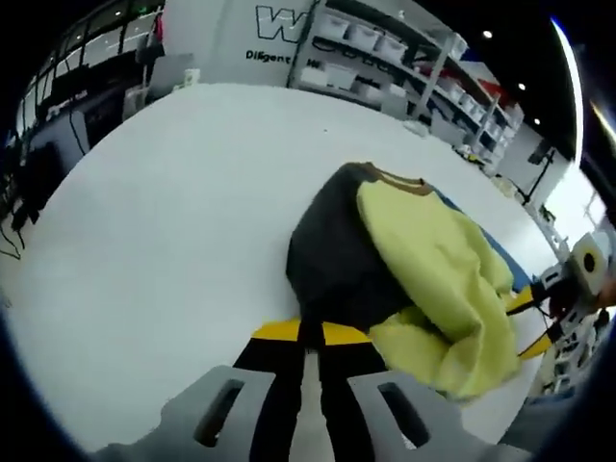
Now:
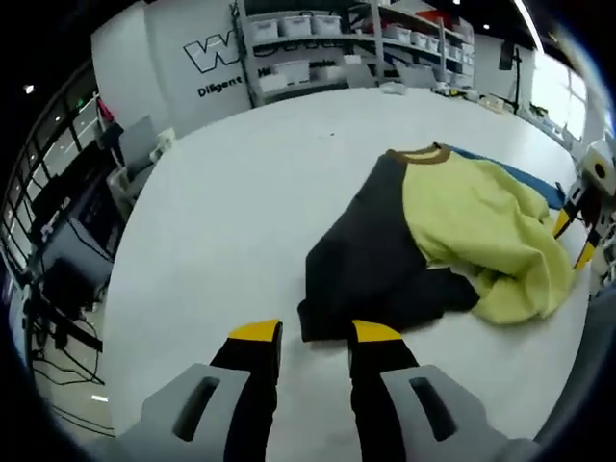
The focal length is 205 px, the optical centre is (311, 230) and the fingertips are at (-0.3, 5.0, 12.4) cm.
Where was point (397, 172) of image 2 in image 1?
[360, 180]
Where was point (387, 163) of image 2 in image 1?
[357, 170]
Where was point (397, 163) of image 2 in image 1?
[368, 174]
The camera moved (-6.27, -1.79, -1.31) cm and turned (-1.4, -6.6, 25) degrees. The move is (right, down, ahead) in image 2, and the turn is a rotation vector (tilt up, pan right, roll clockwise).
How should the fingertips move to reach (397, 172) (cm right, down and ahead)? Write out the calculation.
Same point in image 1: (360, 180)
Lens distortion: too large to triangulate
Depth ≈ 26.5 cm
Right of the camera ≈ 12.2 cm
Down from the camera ≈ -8.2 cm
From the fingertips = (right, down, depth) - fingertips = (12.2, -8.2, 26.5) - (-0.3, 5.0, 12.4) = (12.5, -13.2, 14.1) cm
Between the fingers? no
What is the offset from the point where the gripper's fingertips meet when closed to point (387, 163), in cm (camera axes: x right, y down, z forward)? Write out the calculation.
Same point in image 1: (357, 170)
Lens distortion: too large to triangulate
Depth ≈ 28.3 cm
Right of the camera ≈ 11.4 cm
Down from the camera ≈ -10.2 cm
From the fingertips = (right, down, depth) - fingertips = (11.4, -10.2, 28.3) - (-0.3, 5.0, 12.4) = (11.7, -15.2, 15.9) cm
Between the fingers? no
